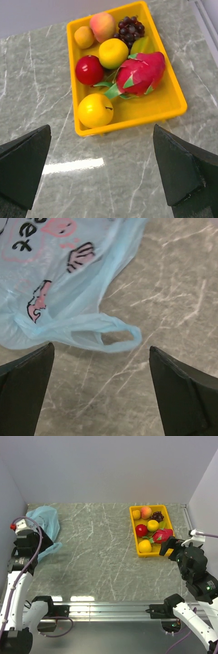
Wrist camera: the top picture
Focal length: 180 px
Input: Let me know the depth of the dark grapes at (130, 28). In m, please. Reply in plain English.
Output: Looking through the camera, the dark grapes at (130, 28) is about 0.481 m away.
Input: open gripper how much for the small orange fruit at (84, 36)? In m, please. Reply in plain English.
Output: To fit around the small orange fruit at (84, 36), the fingers should spread 0.056 m.
